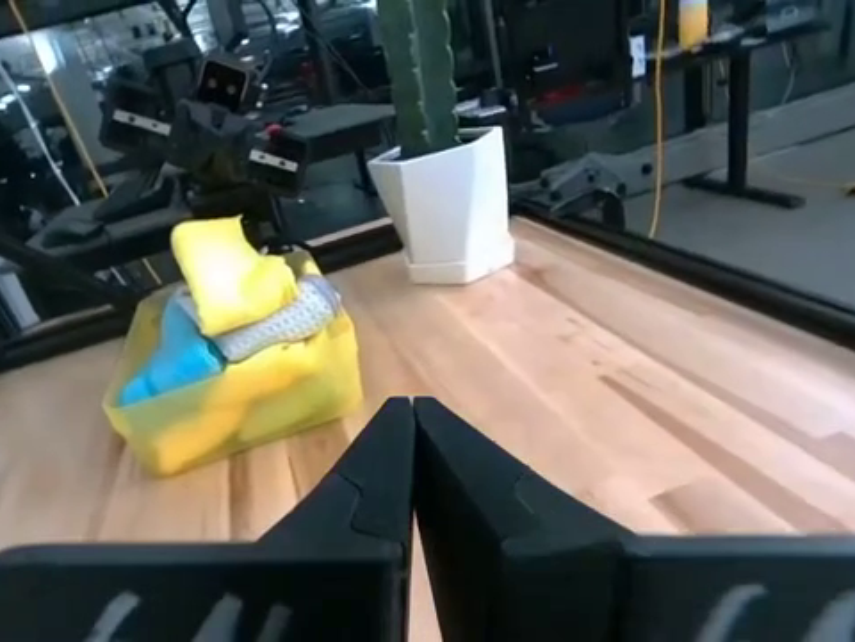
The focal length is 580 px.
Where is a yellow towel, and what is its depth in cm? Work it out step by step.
Location: (241, 282)
Opposite edges: (188, 283), (267, 255)
Size in pixels = √((267 − 188)² + (283 − 255)²) = 84 px
Actual size ≈ 6.7 cm
Distance = focal length × actual size ÷ size in pixels = 580 × 6.7 ÷ 84 = 46.3 cm
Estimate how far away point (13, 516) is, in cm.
42.8
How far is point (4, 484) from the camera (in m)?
0.47
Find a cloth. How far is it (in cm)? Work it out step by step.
Location: (305, 318)
Opposite edges: (229, 359), (333, 288)
Size in pixels = √((333 − 229)² + (359 − 288)²) = 126 px
Actual size ≈ 9.8 cm
Distance = focal length × actual size ÷ size in pixels = 580 × 9.8 ÷ 126 = 45.1 cm
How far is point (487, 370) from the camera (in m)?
0.46
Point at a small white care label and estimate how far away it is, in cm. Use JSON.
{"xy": [638, 43], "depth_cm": 278.7}
